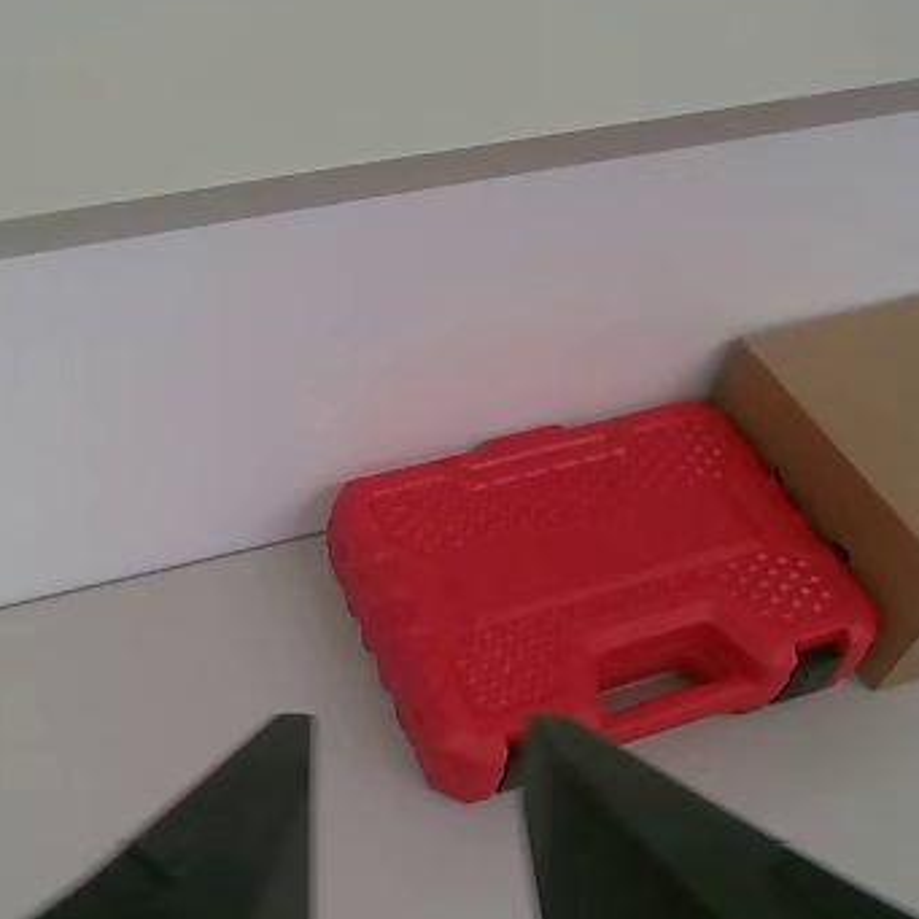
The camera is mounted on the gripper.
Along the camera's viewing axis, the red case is 61 centimetres out.
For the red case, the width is 27 centimetres.
